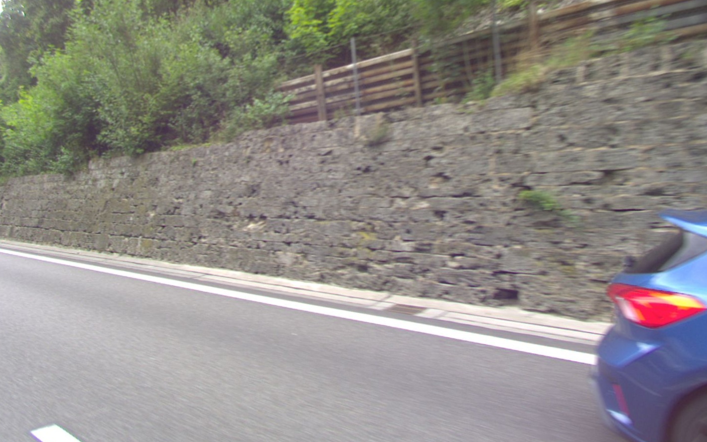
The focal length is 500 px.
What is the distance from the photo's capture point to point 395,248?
24.5 feet

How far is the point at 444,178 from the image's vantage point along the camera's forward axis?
23.7ft

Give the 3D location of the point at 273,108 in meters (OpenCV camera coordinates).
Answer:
(-1.59, -2.17, 9.72)

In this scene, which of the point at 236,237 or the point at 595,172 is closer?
the point at 595,172

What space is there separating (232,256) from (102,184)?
6.47 m

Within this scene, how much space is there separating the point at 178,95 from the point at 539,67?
27.7 ft

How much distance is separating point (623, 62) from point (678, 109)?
81 cm

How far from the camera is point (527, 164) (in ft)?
21.6

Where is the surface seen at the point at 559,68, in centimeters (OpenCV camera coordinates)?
(262, -190, 656)

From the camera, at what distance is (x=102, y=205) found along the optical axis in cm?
1327

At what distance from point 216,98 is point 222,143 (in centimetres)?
190

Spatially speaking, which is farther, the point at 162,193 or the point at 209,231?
the point at 162,193

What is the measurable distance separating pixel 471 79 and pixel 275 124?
4.03m

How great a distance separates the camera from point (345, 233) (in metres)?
7.99

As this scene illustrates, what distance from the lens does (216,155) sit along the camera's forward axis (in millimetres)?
10533

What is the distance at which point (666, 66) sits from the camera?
19.3ft

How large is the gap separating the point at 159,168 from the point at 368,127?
20.4 ft

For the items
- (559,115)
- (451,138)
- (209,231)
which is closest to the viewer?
(559,115)

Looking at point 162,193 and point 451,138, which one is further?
point 162,193

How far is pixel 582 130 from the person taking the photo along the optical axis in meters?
6.24

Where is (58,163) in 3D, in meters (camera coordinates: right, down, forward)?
(-9.37, -1.76, 15.13)

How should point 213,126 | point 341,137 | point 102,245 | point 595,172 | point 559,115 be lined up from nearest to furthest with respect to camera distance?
point 595,172, point 559,115, point 341,137, point 213,126, point 102,245

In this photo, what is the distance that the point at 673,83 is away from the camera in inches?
226
